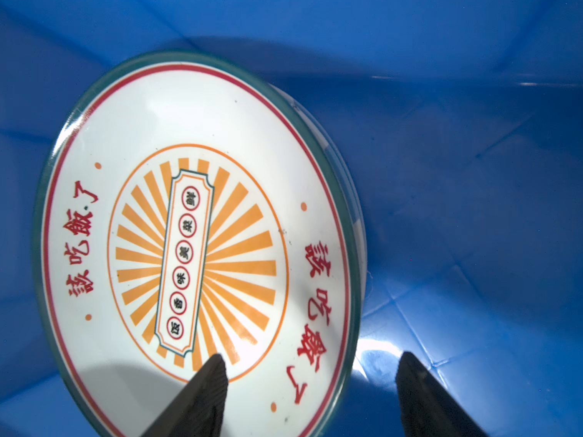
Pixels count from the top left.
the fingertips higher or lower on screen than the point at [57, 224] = Lower.
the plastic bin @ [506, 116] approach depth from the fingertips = 6.4 cm.
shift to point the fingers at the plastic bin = Right by 9.3 cm and up by 7.4 cm.
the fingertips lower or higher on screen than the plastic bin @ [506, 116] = Lower.
